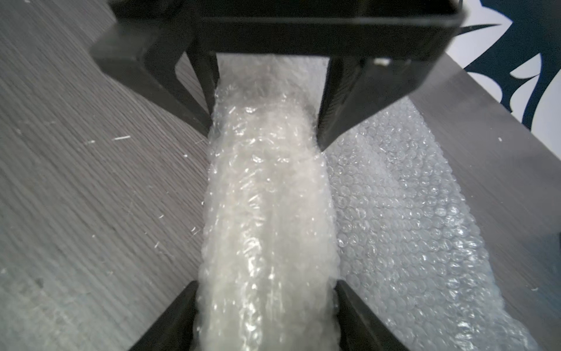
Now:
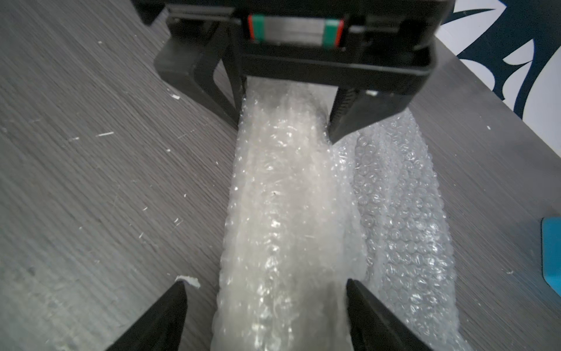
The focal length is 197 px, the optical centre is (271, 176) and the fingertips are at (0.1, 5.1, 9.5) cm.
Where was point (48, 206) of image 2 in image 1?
[60, 213]
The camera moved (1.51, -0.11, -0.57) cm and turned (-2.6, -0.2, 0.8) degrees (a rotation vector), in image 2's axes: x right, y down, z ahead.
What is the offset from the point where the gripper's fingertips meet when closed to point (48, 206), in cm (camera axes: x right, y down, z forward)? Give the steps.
Same point in image 1: (60, 213)
Lens distortion: small
With the camera's turn undone = (60, 213) rotated by (2.6, 0.2, -0.8) degrees = (64, 207)
Disparity in x = 64 - 48 = 16 px
Pixels from centre = 64 - 271 = -207 px
Depth = (focal length * move right - pixels from centre * move ahead) / disparity = (197 * 1.51 - (-207) * (-0.57)) / 16 = (297.47 - 117.99) / 16 = 179.48 / 16 = 11.2 cm
Right of the camera ≈ -12.8 cm
Down from the camera ≈ 1.6 cm
From the fingertips = (right, down, depth) - fingertips = (-12.8, 1.6, 11.2) - (0.1, 5.1, 9.5) = (-12.9, -3.5, 1.7) cm
Between the fingers? no
